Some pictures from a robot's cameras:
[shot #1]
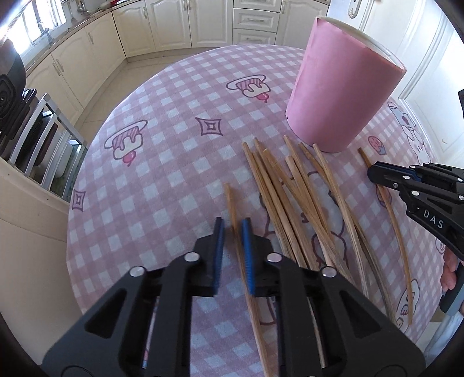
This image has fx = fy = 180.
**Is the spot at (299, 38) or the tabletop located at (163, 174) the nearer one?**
The tabletop located at (163, 174) is nearer.

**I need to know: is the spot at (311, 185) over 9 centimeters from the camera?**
Yes

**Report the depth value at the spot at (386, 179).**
Around 12.2 centimeters.

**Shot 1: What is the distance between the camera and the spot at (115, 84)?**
About 127.2 centimeters.

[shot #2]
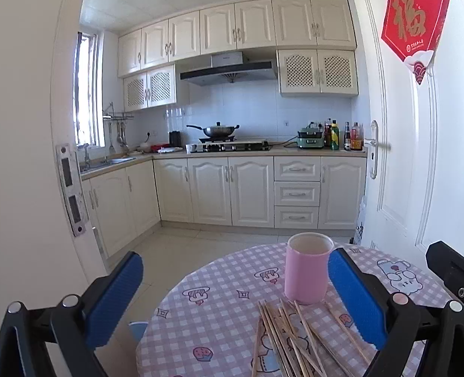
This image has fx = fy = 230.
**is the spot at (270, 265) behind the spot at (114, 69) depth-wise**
No

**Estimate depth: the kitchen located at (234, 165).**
It's about 202.1 centimeters away.

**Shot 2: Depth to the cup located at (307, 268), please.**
The cup located at (307, 268) sits about 33.3 centimeters away.

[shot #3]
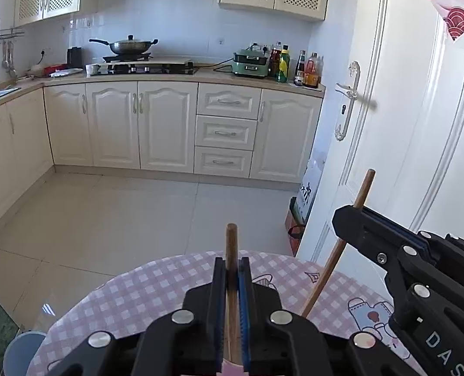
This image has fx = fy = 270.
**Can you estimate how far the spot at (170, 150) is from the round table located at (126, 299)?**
That's roughly 158.9 centimeters.

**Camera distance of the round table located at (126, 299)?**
The depth is 32.6 centimeters.

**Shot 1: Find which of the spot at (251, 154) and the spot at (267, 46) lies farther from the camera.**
Farther: the spot at (267, 46)

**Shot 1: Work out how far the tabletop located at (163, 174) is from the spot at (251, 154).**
Straight line: 7.5 centimeters.

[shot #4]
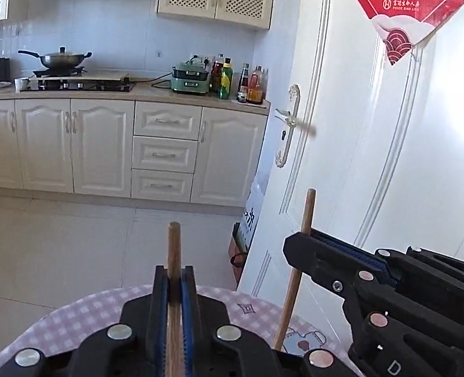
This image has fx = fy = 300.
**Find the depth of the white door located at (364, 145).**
It's about 57.2 centimeters away.

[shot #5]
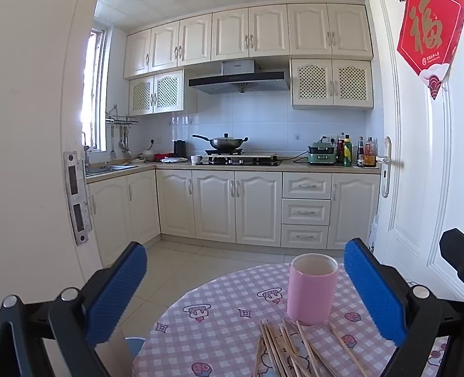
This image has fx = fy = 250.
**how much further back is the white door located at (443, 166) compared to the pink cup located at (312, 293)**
12.6 centimeters, approximately.

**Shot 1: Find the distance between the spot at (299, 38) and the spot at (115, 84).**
Approximately 179.4 centimeters.

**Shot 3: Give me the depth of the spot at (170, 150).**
Roughly 183.3 centimeters.

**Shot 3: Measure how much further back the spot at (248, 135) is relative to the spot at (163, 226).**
It's 26.7 centimeters deeper.

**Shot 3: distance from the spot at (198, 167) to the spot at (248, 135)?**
Best guess: 43.1 centimeters.

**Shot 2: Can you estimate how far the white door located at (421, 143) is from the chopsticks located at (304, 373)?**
Looks like 66.3 centimeters.

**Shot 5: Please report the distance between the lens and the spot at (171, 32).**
The spot at (171, 32) sits about 212.9 centimeters away.

